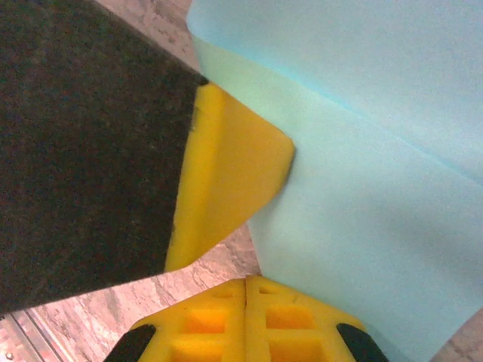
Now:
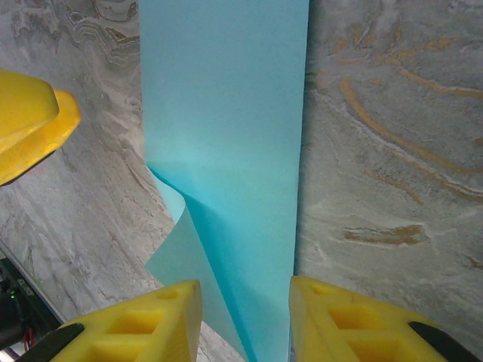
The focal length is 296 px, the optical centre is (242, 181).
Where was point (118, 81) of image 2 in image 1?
out of view
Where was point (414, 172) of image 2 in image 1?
out of view
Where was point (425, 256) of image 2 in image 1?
out of view
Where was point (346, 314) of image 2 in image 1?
on the gripper
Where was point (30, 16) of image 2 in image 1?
out of view
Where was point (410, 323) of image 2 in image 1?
on the gripper
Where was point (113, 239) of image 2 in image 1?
hidden
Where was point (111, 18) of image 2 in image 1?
out of view
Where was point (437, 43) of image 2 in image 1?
out of view
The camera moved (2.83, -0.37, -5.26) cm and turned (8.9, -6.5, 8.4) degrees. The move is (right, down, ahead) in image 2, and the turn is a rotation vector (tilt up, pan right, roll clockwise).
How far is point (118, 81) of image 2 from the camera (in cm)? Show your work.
Match in image 1: out of view, so can't triangulate
Depth by eye ≈ 17.2 cm
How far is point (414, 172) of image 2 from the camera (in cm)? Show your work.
Match in image 1: out of view, so can't triangulate
Depth by eye ≈ 8.4 cm
